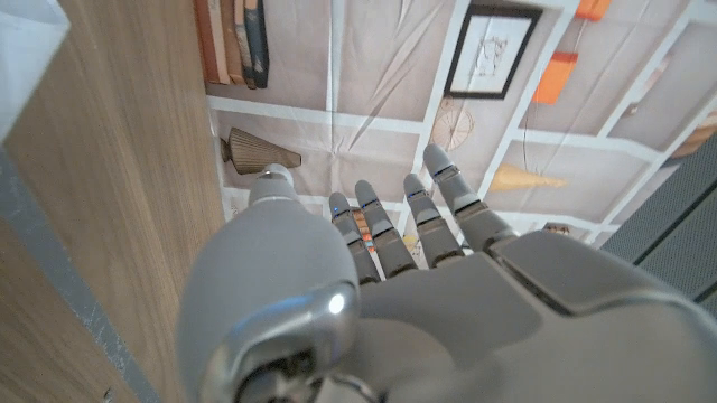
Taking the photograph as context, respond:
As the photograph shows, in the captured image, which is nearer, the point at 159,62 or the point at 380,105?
the point at 159,62

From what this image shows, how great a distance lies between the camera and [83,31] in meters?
0.193

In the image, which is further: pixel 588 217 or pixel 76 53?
pixel 588 217

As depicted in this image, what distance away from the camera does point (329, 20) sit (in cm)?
32.3

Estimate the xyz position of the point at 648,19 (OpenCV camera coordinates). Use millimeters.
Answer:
(390, -229, 330)

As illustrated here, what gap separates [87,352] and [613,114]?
2.399ft

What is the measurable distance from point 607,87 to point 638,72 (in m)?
0.038

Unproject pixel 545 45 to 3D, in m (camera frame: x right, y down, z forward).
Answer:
(0.265, -0.206, 0.344)

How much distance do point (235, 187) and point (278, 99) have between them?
0.178 meters

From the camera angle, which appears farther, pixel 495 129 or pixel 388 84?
pixel 495 129

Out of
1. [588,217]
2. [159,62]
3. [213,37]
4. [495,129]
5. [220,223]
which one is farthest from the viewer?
[588,217]

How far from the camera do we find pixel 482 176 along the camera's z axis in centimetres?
46.3

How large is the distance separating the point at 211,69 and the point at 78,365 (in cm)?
34.0

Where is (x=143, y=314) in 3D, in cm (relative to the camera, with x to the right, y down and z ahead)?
(-24.6, 11.5, 29.4)

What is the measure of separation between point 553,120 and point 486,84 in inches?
5.43

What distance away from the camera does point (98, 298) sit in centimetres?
22.9

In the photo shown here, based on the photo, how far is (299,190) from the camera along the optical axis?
1.536ft

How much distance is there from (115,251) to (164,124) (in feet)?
0.458

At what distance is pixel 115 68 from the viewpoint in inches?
8.79

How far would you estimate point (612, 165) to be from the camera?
0.460 meters

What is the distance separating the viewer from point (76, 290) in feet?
0.682

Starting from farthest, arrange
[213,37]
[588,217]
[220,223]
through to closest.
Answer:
[588,217], [220,223], [213,37]

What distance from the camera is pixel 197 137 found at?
1.204ft
